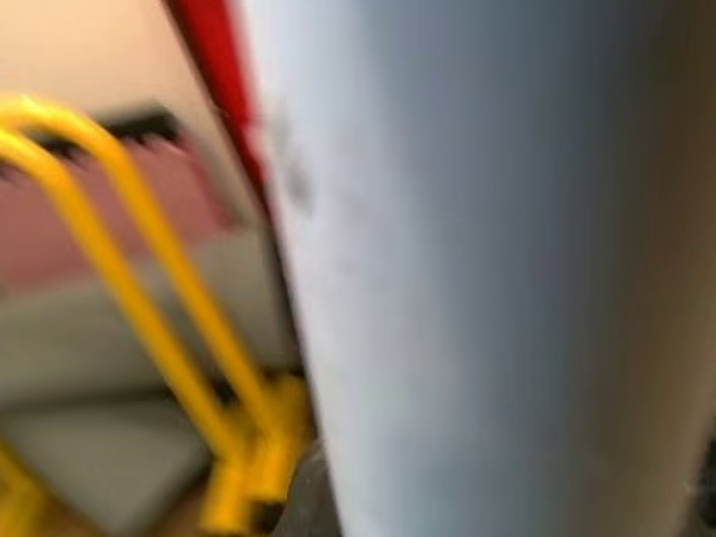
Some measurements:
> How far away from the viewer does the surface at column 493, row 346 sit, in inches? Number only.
1.9
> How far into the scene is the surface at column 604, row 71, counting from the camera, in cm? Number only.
3.8
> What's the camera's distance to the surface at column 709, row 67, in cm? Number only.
3.9
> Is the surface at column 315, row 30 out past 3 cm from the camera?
yes
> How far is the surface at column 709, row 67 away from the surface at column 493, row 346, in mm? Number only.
25
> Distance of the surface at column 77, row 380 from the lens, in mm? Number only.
1019
